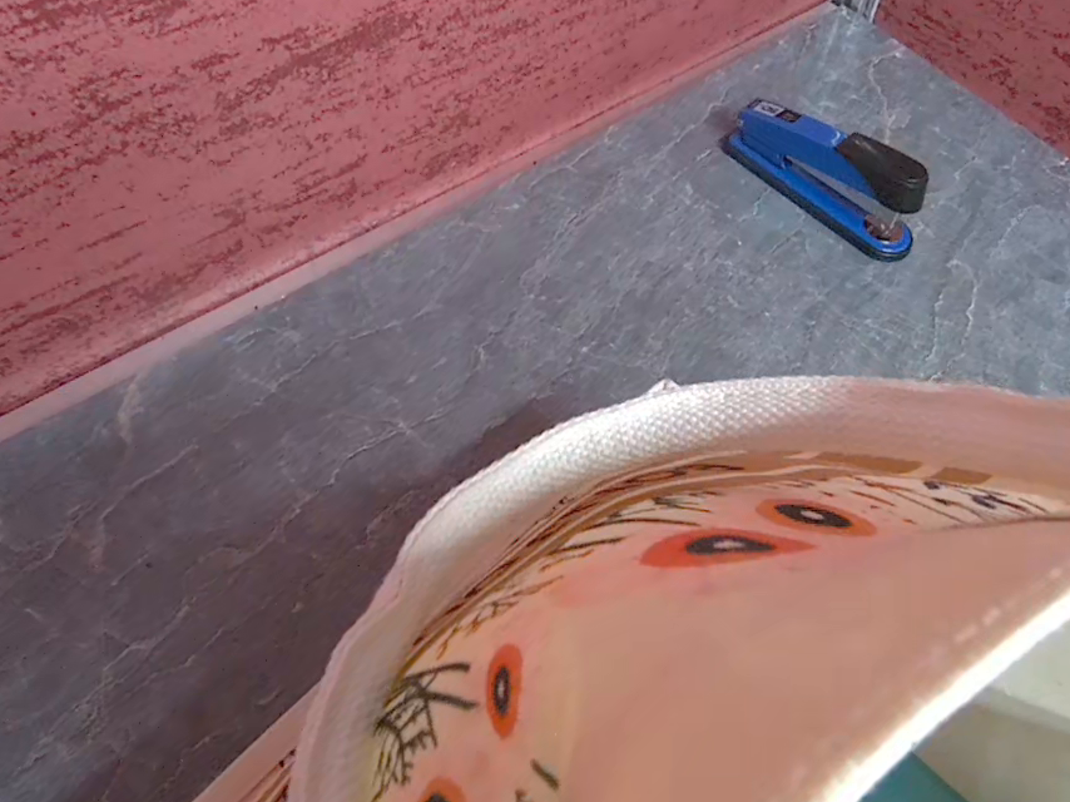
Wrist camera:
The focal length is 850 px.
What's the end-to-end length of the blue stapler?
Around 133mm.
